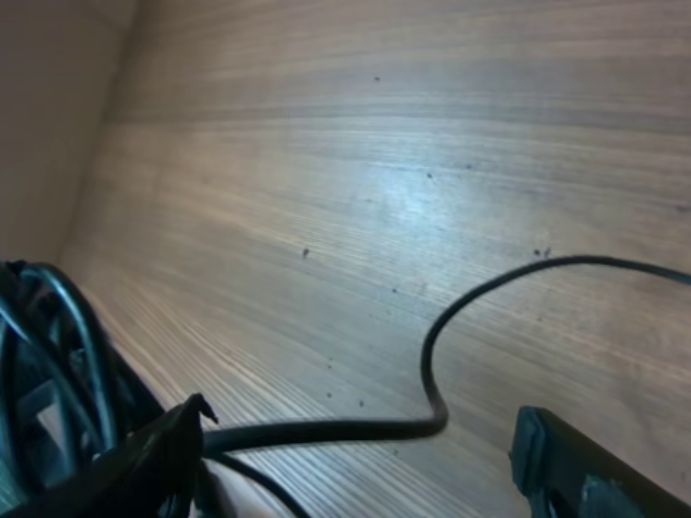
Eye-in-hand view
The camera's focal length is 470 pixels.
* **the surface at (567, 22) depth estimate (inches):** 13
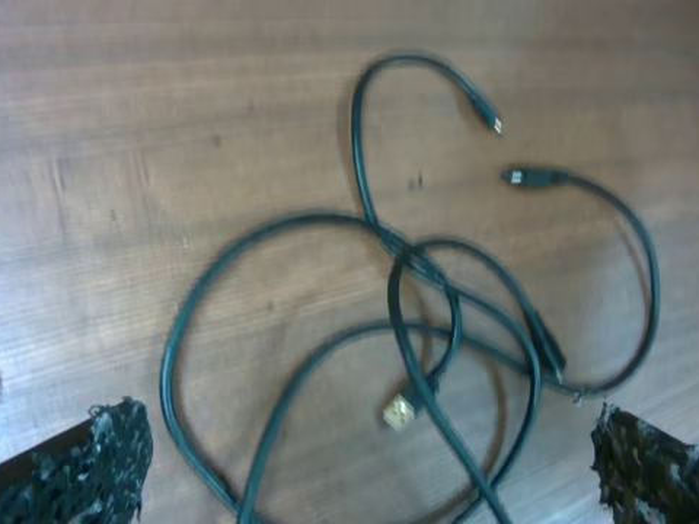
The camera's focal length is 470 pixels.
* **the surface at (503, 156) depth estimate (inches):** 12
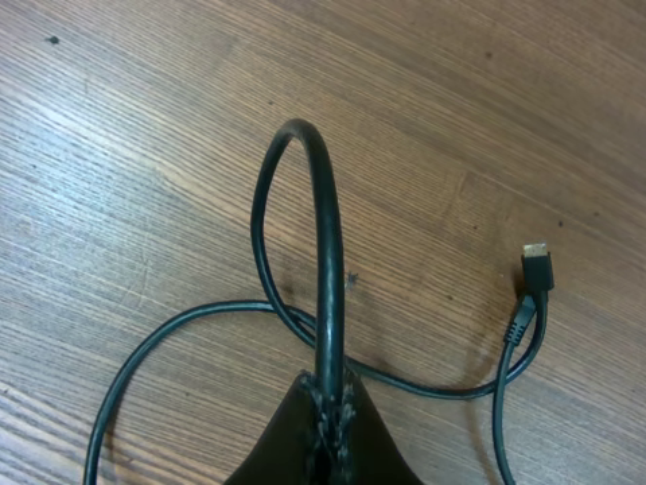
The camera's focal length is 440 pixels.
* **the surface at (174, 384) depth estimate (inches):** 9
